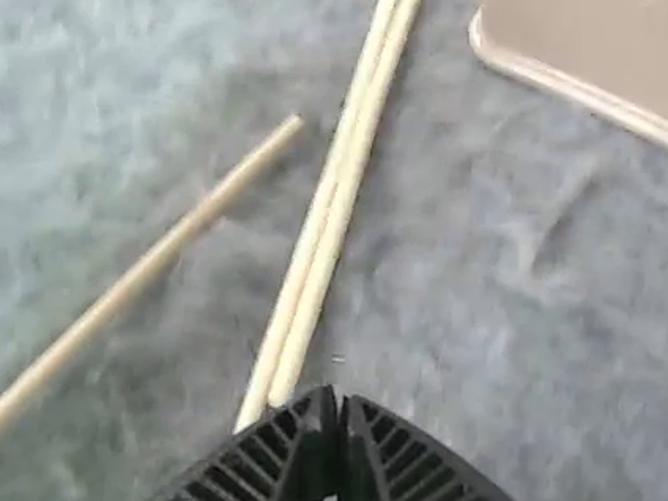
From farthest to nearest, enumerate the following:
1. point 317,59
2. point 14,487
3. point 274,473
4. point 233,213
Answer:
point 317,59 → point 233,213 → point 14,487 → point 274,473

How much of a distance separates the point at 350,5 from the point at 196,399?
14.8 centimetres

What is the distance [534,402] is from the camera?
0.177 metres

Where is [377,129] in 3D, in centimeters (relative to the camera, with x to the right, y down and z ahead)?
(1.4, -3.8, 22.7)

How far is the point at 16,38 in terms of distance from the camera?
26.6 cm

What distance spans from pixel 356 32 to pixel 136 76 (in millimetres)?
76

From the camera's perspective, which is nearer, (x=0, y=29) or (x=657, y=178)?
(x=657, y=178)

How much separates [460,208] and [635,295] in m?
0.055

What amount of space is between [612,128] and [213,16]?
0.468ft

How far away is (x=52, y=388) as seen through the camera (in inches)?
7.77

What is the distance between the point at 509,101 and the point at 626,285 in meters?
0.073

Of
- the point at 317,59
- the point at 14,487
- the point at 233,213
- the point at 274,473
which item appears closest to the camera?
the point at 274,473

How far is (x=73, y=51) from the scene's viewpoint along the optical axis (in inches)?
10.22

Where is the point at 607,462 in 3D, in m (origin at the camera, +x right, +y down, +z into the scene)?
(0.067, 0.052, 0.167)

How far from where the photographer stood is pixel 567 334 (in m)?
0.184

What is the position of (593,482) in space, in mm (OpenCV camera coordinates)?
(62, 56, 165)

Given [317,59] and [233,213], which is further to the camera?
[317,59]

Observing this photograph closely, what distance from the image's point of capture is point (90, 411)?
0.192 m

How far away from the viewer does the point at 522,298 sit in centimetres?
19.1

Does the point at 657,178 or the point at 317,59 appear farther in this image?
the point at 317,59

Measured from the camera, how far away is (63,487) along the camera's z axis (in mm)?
183

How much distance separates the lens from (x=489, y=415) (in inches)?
6.95

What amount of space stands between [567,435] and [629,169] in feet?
0.277
